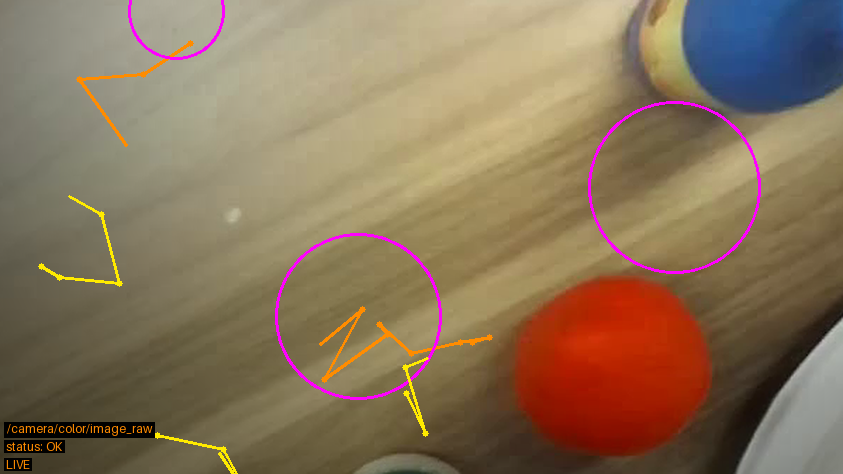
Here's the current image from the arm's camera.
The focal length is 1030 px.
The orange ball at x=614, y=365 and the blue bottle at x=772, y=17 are 8 centimeters apart.
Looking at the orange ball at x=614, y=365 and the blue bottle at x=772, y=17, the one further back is the orange ball.
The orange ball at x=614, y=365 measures 4 centimeters across.
